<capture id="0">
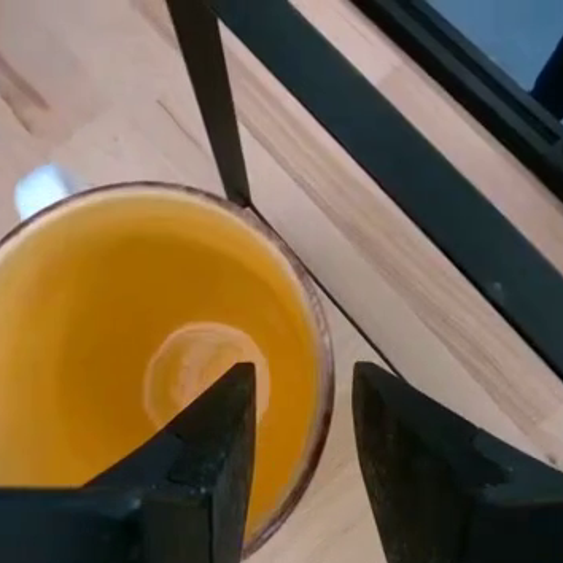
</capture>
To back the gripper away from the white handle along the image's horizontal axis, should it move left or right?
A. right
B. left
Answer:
A.
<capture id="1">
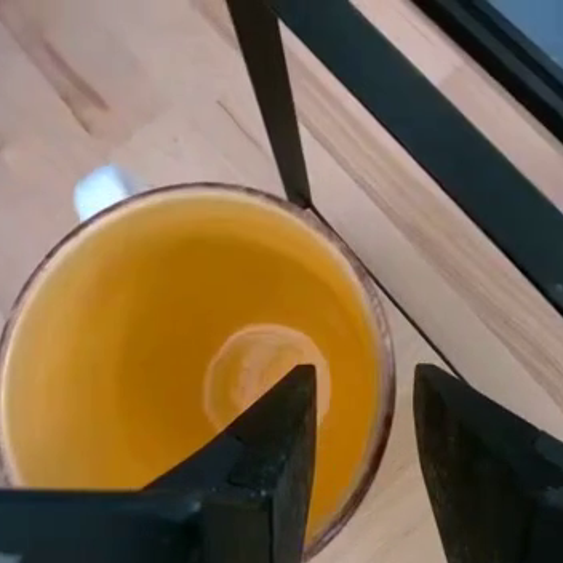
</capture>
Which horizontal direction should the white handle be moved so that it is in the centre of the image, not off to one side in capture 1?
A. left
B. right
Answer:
B.
